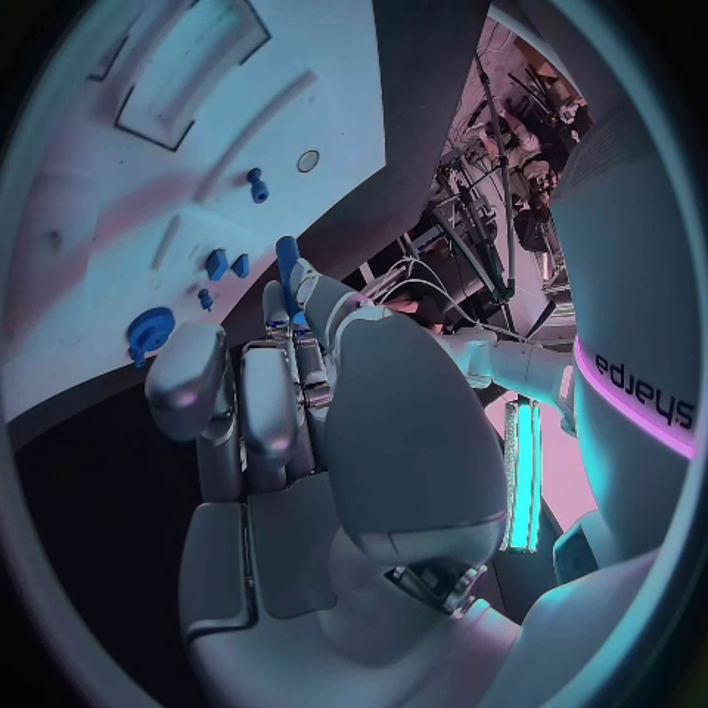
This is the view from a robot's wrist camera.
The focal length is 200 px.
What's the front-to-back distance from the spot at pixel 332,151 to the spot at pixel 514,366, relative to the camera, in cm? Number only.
17.2

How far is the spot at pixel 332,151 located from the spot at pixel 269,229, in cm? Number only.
9.8

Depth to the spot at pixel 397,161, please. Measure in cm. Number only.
22.7

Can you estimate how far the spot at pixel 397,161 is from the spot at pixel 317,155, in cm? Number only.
14.7

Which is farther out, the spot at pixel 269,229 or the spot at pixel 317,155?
spot at pixel 269,229

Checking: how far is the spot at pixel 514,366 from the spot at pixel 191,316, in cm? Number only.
57.6

